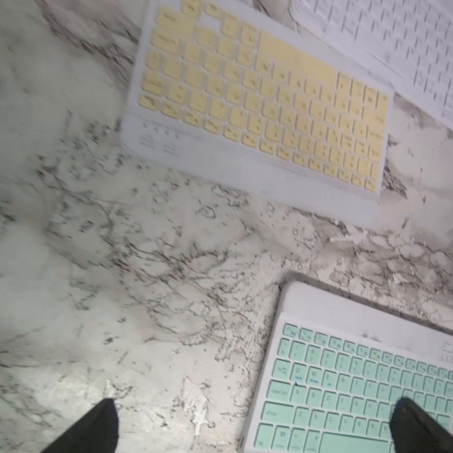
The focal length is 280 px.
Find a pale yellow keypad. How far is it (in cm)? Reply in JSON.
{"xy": [226, 78], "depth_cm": 23.7}
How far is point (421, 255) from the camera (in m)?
0.314
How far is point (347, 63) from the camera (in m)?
0.280
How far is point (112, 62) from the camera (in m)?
0.206
